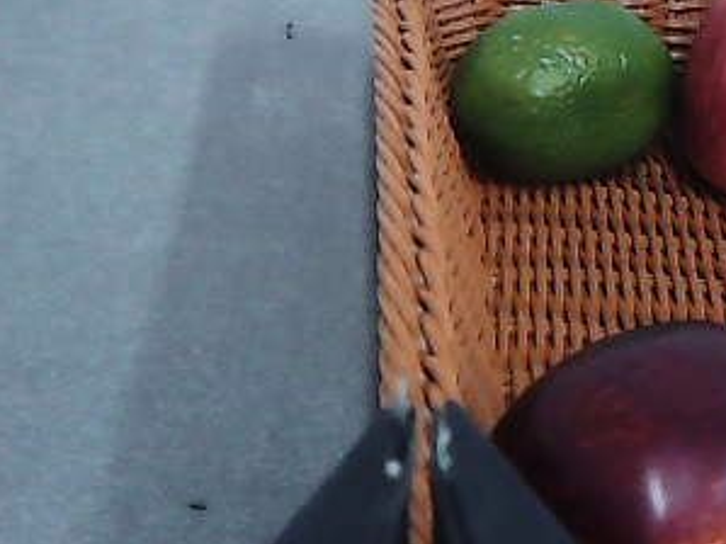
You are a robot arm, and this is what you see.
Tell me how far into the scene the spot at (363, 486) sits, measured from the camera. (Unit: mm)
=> Roughly 107 millimeters.
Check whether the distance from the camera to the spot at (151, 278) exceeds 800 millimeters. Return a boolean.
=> False
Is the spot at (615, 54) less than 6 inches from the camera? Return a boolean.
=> False
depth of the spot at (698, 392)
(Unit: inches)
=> Roughly 7.9 inches.
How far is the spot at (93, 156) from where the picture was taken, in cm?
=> Roughly 37.5 centimeters.
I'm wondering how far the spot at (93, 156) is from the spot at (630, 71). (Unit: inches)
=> Roughly 7.1 inches.
